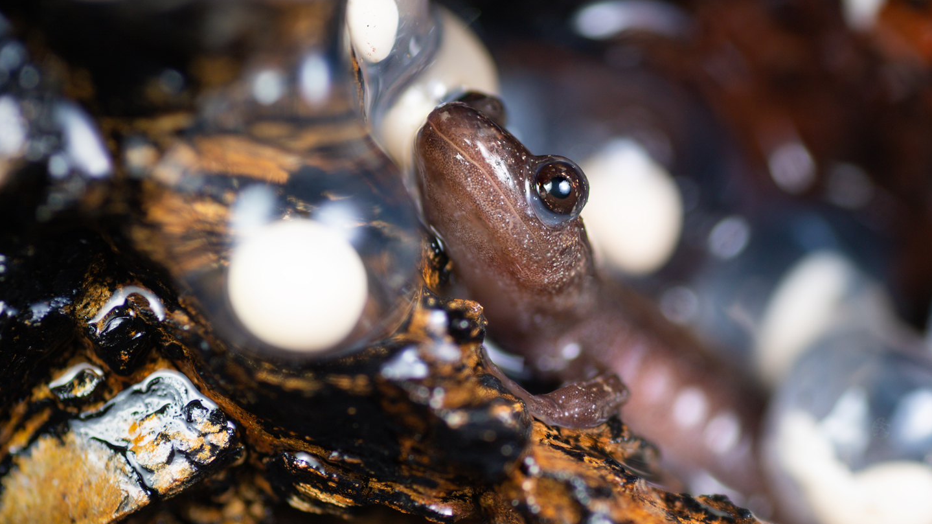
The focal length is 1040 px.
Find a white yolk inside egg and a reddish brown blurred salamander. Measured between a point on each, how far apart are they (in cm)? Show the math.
White yolk inside egg: at (868, 494), depth ≈ 3.3 cm
Reddish brown blurred salamander: at (577, 305), depth ≈ 3.2 cm
Gap in the image plane ≈ 1.1 cm
Depth gap = 3.3 - 3.2 = 0.1 cm
Distance = sqrt(gap in the image plane^2 + depth gap^2) = sqrt(1.1^2 + 0.1^2) = 1.1 cm
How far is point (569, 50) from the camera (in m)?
0.038
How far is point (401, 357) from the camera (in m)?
0.026
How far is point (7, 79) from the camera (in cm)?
2.7
